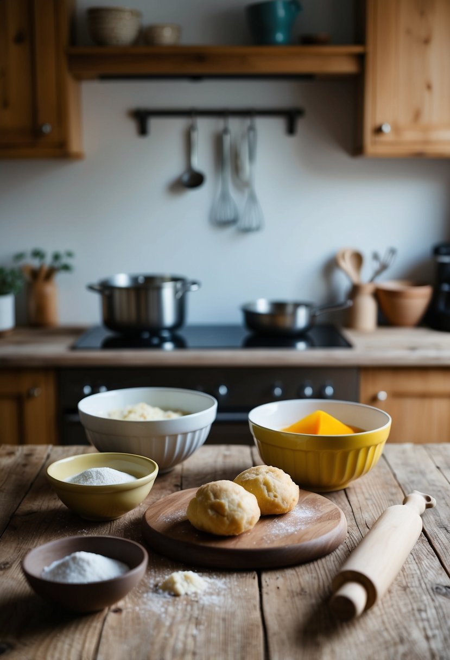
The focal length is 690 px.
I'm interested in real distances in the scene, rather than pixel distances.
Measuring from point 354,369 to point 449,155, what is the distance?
910mm

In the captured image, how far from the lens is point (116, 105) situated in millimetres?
2803

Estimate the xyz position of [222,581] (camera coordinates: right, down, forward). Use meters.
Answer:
(0.00, 0.33, 0.89)

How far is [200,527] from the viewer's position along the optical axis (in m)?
0.97

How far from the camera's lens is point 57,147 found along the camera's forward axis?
2.56 metres

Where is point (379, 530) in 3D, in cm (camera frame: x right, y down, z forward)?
(21, 27, 93)

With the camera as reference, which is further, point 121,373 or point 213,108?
point 213,108

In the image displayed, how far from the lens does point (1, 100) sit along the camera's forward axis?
254cm

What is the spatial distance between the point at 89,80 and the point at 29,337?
1066 millimetres

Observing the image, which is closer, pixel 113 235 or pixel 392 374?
pixel 392 374

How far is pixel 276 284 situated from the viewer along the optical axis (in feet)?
9.56

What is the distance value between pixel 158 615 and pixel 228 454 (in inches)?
24.3

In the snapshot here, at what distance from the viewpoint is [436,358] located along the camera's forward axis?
2305mm

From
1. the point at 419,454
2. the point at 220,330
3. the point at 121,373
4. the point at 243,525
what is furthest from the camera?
the point at 220,330

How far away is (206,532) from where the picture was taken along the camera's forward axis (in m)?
0.97

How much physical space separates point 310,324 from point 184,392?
122 cm

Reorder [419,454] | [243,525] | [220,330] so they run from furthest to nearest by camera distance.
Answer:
1. [220,330]
2. [419,454]
3. [243,525]

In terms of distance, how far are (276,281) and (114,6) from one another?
127 cm

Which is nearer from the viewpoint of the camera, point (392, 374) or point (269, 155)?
point (392, 374)

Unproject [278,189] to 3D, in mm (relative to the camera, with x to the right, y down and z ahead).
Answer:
(221, -582, 2854)

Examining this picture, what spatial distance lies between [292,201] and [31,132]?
1.06m

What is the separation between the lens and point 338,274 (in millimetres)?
2900

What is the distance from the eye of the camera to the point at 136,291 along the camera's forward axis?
2.45 m
